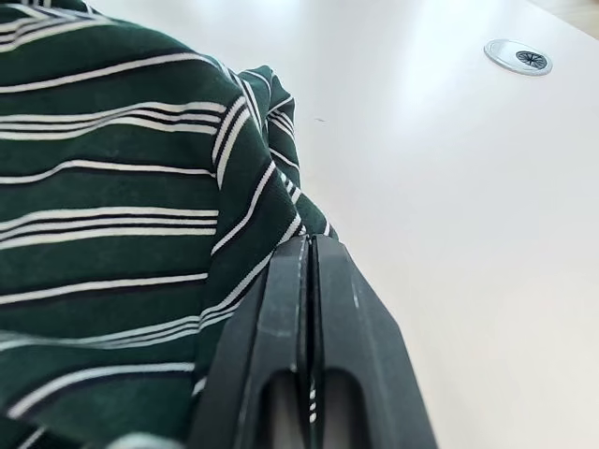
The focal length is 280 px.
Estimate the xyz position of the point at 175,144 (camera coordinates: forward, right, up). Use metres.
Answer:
(0.118, -0.053, 0.038)

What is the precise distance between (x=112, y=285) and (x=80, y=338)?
0.87 inches

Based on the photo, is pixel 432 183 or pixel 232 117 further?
pixel 432 183

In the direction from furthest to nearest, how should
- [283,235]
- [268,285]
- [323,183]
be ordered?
1. [323,183]
2. [283,235]
3. [268,285]

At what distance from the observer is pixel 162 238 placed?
0.368ft

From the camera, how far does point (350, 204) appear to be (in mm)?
166

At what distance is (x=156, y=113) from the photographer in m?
0.120

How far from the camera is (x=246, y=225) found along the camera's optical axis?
10.4cm

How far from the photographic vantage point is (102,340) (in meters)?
0.104

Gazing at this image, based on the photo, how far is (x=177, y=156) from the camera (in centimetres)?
11.7

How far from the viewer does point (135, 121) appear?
121 mm

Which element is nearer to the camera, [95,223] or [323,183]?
[95,223]

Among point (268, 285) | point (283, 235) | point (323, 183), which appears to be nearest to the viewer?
point (268, 285)

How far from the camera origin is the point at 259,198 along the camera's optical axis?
10.3cm

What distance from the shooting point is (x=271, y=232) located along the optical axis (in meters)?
0.101

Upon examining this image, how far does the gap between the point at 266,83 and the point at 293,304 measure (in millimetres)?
144

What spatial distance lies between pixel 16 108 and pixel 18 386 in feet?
0.413

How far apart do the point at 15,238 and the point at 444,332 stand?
0.190 metres

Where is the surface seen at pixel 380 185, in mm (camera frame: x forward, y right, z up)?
(176, 47, 31)

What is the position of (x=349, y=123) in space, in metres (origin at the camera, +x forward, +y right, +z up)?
(0.206, 0.033, 0.081)

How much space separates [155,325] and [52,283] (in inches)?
1.83

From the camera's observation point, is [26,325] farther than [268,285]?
Yes

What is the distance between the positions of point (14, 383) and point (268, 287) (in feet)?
0.326
